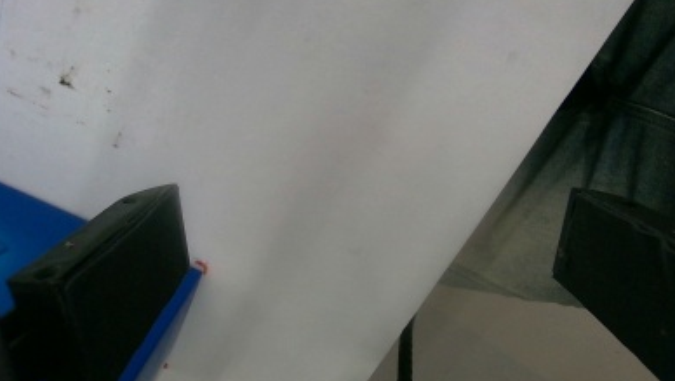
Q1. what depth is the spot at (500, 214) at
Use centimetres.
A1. 36.6 centimetres

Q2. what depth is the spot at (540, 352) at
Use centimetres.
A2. 108.7 centimetres

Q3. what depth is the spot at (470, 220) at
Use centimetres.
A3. 23.7 centimetres

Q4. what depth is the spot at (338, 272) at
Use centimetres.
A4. 25.1 centimetres

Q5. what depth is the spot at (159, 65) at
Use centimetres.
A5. 20.8 centimetres

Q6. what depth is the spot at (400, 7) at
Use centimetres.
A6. 19.6 centimetres

